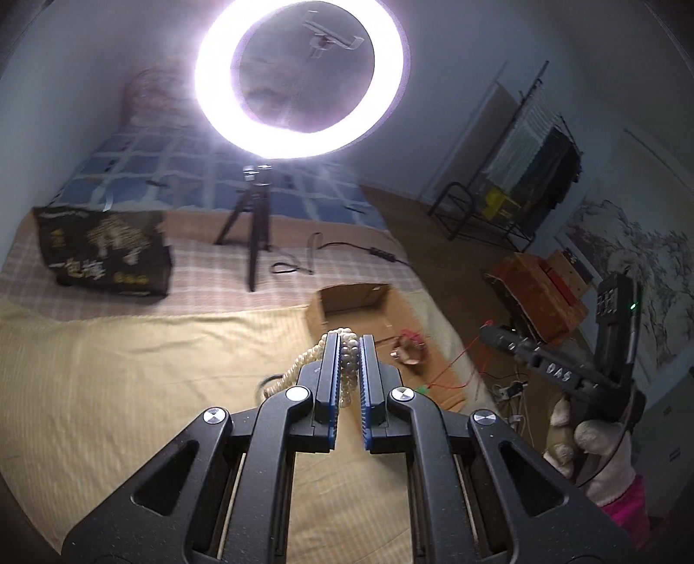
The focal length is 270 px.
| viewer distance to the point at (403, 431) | 6.8 centimeters. |
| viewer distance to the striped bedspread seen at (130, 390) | 22.4 centimeters. |
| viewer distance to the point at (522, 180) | 191.6 centimeters. |
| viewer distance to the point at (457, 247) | 192.4 centimeters. |
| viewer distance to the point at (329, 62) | 25.6 centimeters. |
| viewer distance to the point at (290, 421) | 6.9 centimeters. |
